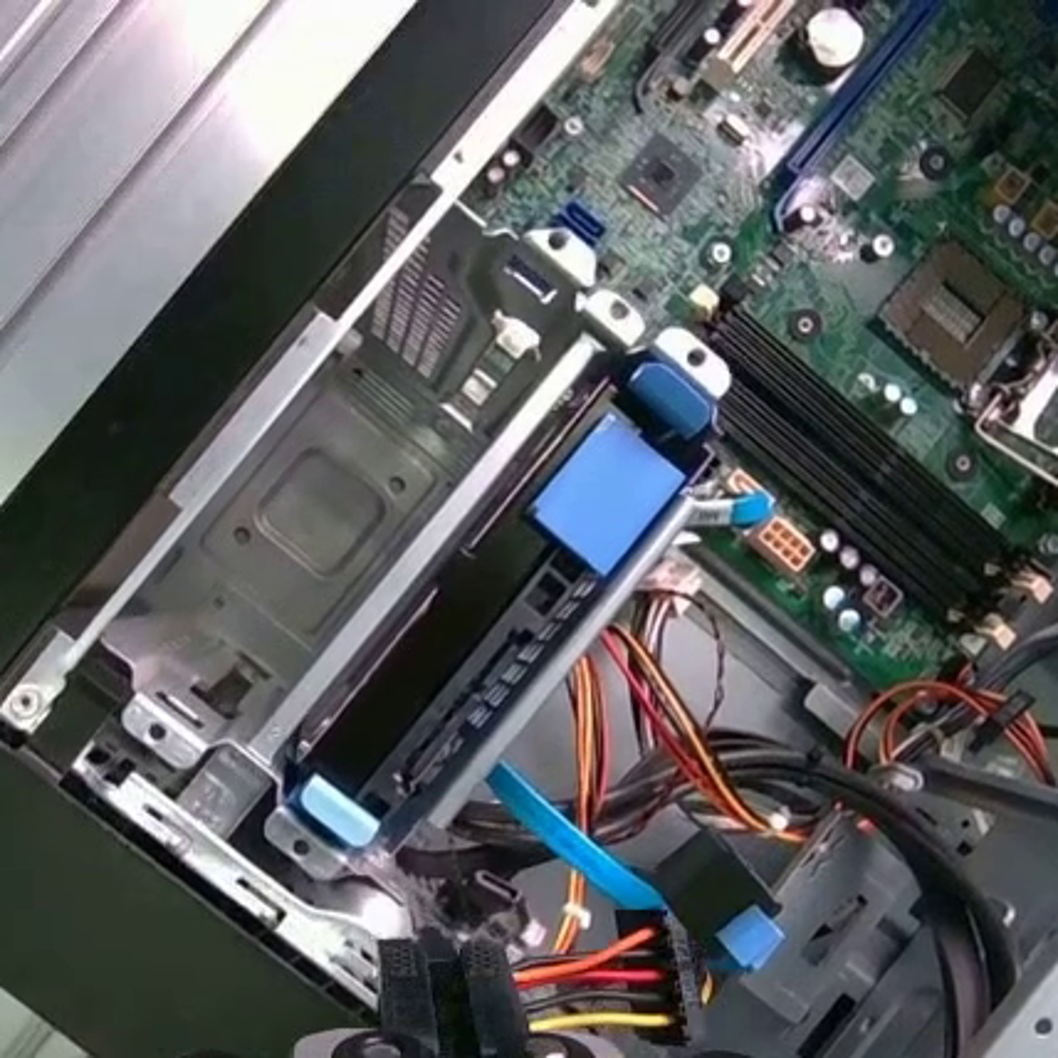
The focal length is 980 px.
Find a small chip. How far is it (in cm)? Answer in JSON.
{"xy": [965, 92], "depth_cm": 33.9}
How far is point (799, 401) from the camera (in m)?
0.33
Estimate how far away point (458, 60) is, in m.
0.18
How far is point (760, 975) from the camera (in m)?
0.30
